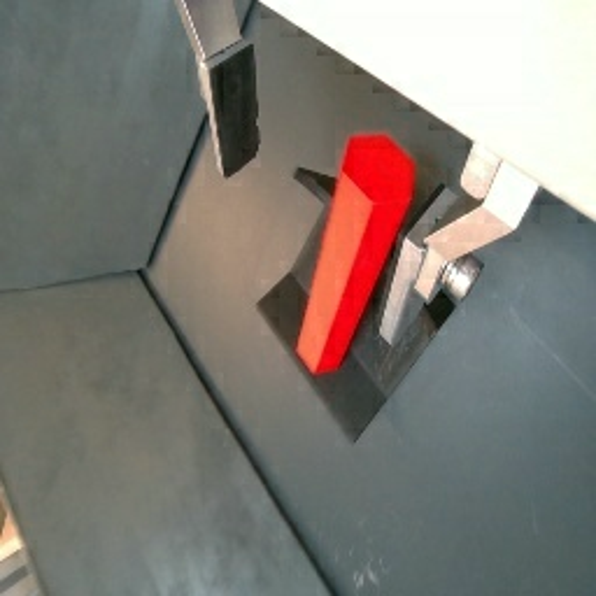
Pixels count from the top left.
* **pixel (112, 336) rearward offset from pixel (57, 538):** 7 cm.
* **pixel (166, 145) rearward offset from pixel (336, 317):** 14 cm.
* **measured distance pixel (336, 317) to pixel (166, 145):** 25 cm.
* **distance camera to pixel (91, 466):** 37 cm.
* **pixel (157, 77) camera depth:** 35 cm.
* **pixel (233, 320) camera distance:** 38 cm.
